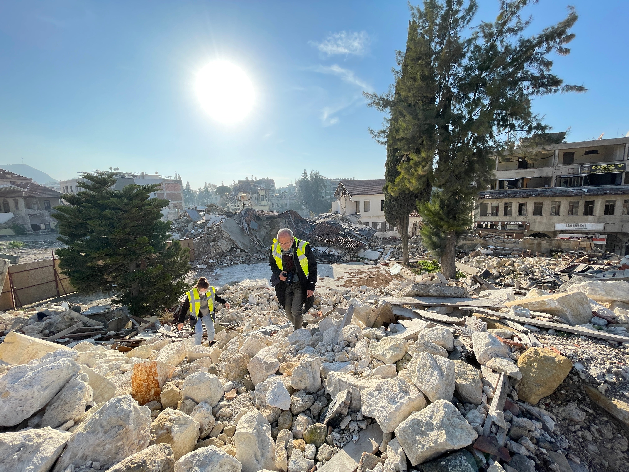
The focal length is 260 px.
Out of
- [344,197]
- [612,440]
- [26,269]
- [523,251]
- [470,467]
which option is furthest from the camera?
[344,197]

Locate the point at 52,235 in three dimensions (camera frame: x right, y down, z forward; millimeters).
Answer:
(-26455, -39, 26766)

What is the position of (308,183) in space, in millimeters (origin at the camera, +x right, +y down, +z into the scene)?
(-1235, -10013, 50500)

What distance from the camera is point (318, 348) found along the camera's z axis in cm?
337

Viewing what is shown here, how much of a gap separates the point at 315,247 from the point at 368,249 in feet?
11.4

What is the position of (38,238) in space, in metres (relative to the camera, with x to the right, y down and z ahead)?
(-26.08, 0.20, 25.05)

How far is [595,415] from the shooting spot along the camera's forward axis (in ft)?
7.09

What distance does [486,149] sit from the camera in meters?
8.77

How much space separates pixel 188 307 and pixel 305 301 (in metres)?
2.15

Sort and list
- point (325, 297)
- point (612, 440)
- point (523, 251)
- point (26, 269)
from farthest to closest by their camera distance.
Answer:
point (523, 251), point (26, 269), point (325, 297), point (612, 440)

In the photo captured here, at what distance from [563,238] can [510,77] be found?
38.1 feet

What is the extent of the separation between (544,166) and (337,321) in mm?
28420

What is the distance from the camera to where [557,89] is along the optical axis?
834cm

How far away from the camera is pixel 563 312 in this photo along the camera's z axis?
3236mm

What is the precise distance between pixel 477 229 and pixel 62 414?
24904 millimetres

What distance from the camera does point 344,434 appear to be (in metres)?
2.05

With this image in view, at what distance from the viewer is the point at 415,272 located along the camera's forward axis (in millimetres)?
11914

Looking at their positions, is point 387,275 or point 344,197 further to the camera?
point 344,197

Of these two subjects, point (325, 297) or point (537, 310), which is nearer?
point (537, 310)

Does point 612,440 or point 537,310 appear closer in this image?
point 612,440

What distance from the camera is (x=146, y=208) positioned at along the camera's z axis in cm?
752

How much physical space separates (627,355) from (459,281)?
23.0 ft

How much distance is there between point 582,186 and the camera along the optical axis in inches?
834
